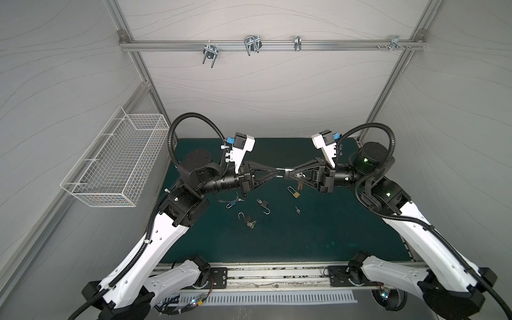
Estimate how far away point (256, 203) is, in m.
0.952
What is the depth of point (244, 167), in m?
0.474
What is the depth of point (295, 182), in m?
0.503
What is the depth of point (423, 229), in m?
0.418
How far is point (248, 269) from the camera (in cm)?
78.1
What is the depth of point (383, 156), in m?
0.428
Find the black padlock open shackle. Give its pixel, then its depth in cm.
(264, 203), 95.0 cm
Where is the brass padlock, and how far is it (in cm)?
(296, 194), 97.8 cm
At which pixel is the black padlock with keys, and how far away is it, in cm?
(251, 223), 88.5 cm
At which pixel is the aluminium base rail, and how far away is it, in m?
(333, 272), 0.768 m
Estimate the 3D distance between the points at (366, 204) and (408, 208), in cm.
9.2
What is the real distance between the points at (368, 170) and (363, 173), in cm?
2.5
